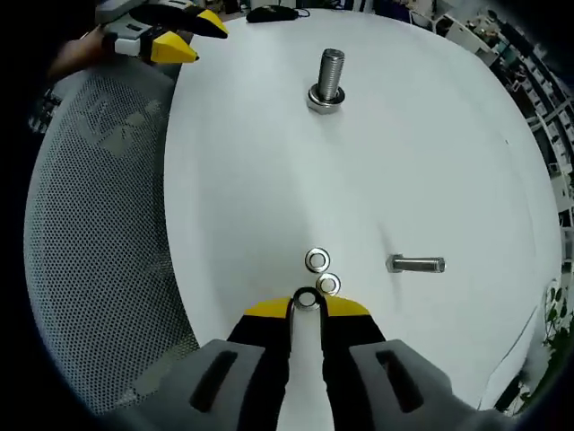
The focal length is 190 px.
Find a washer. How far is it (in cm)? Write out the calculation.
Pixel: (316, 255)
Edge pixels: (305, 260), (329, 260)
Apparent size = 329 - 305 = 24 px
Actual size ≈ 1.9 cm
Distance from the camera = focal length · actual size / apparent size = 190 · 1.9 / 24 = 15.0 cm
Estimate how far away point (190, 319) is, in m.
0.131
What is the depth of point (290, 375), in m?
0.121
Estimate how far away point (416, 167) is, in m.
0.164
